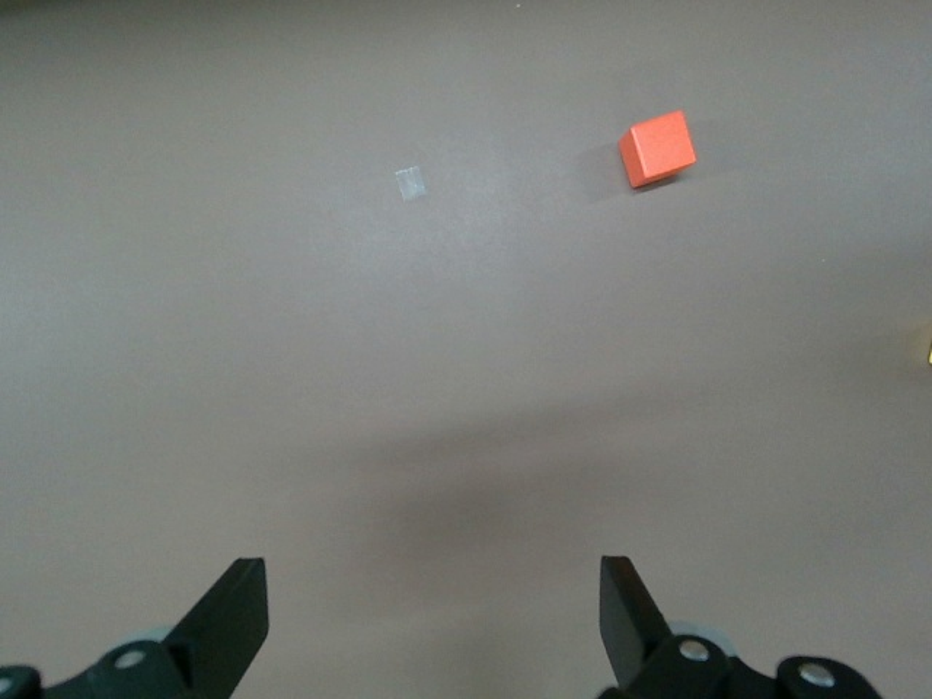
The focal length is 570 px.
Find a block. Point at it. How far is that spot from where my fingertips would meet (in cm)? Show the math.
Where the fingertips would meet: at (435, 569), depth ≈ 16.4 cm
Block: at (656, 146), depth ≈ 51.0 cm
Forward = object depth − fingertip depth = 51.0 − 16.4 = 34.6 cm
Right of the fingertips ≈ 17.9 cm
Down from the fingertips ≈ -25.3 cm
Straight-line distance = √(forward² + right² + down²) = √(34.6² + 17.9² + (-25.3)²) = 46.5 cm
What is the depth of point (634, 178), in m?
0.542
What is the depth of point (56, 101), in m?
0.556
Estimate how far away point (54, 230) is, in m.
0.570
